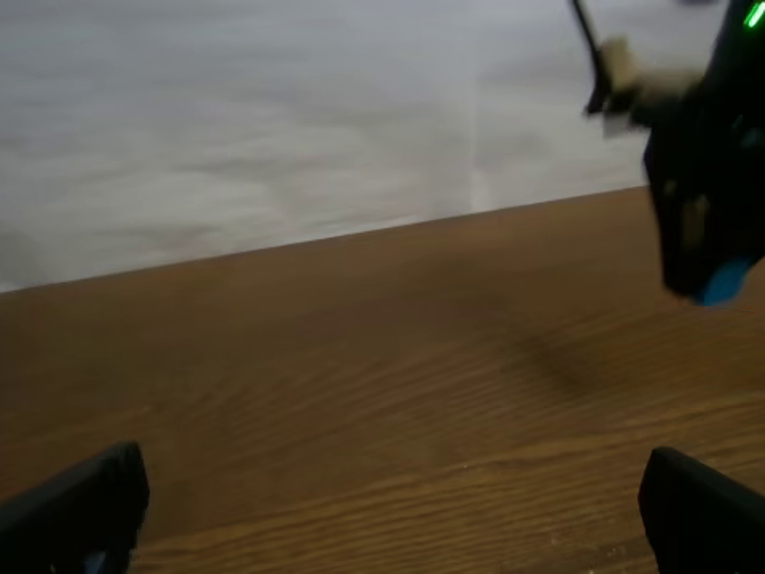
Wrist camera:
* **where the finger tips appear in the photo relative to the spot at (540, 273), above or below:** below
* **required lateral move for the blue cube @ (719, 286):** right
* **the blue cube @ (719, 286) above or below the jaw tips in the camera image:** above
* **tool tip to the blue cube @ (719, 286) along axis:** 0.176 metres
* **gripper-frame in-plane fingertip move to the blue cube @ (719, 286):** right: 0.160 metres; down: 0.042 metres
